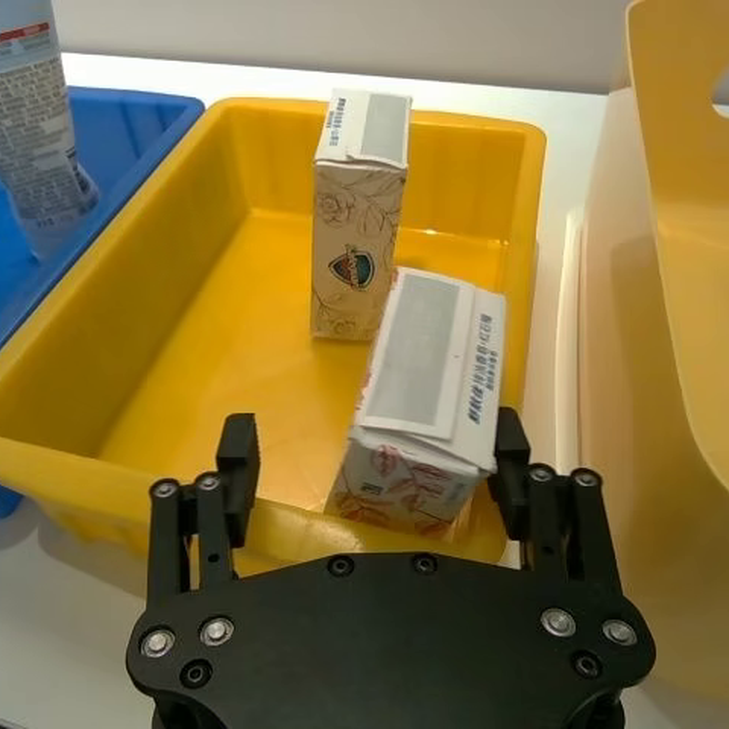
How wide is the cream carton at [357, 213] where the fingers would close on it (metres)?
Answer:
approximately 0.031 metres
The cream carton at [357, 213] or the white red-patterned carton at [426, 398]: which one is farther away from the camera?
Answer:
the cream carton
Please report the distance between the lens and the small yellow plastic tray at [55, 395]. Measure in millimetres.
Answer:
approximately 222 millimetres
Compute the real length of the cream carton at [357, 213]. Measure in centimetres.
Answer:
approximately 10.4 centimetres
